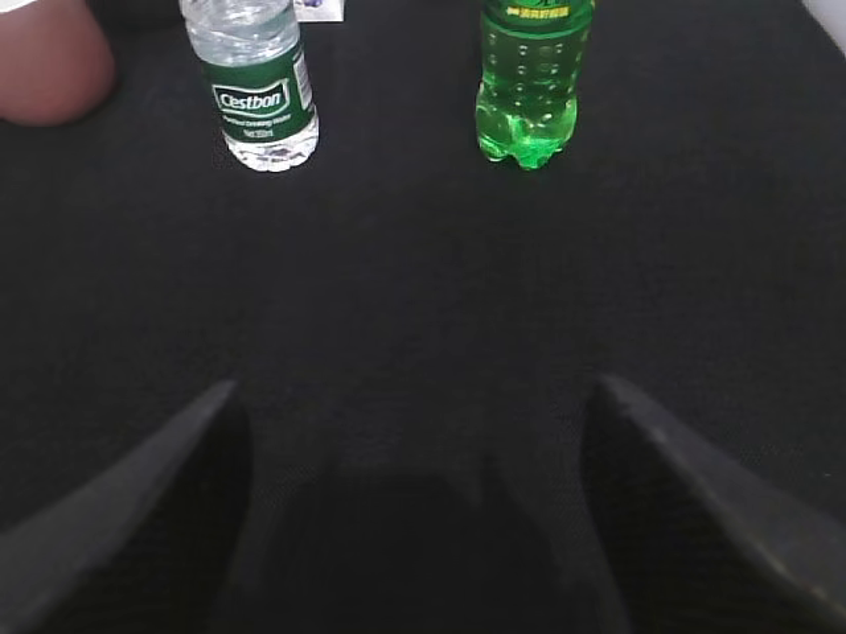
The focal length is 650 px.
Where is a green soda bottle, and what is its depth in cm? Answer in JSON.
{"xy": [533, 38], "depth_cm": 32.3}
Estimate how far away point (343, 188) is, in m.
0.386
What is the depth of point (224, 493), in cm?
10.5
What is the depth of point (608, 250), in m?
0.350
